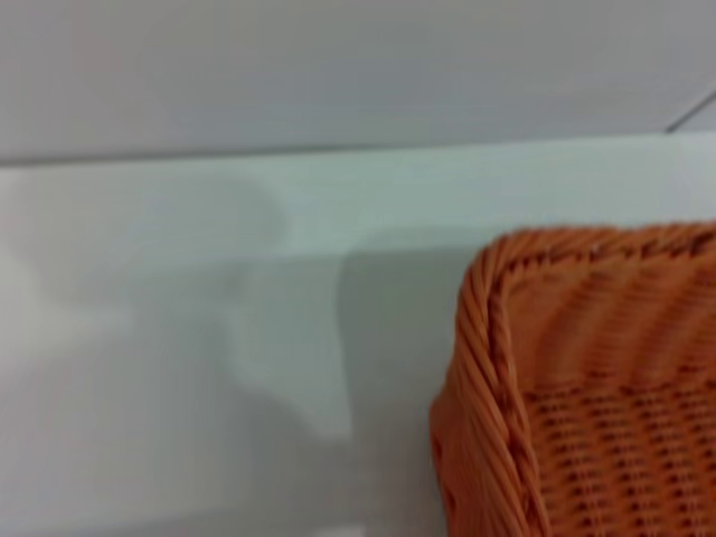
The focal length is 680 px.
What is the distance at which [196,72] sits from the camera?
26.5 centimetres

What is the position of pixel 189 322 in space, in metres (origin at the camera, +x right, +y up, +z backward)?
(-0.070, -0.022, -0.297)

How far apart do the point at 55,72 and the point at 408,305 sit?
0.581 feet

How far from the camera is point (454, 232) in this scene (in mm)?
343

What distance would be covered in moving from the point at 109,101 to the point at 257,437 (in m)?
0.150

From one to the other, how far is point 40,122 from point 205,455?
0.152 m

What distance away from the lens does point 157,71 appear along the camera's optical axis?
260mm

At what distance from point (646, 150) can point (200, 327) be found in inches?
10.63

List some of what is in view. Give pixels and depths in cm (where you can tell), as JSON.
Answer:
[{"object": "table", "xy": [191, 370], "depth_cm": 29.0}, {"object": "orange basket", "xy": [492, 370]}]

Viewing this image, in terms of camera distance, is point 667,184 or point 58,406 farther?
point 667,184

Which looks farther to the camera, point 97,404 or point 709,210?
point 709,210

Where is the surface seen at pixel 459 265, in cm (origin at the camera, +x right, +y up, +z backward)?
(5.4, 0.3, -33.7)

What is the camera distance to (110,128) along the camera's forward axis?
0.960ft

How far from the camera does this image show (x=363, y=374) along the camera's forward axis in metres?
0.306

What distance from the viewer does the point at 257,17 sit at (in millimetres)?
240

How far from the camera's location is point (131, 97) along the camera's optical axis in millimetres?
275

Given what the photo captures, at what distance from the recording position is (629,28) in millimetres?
285
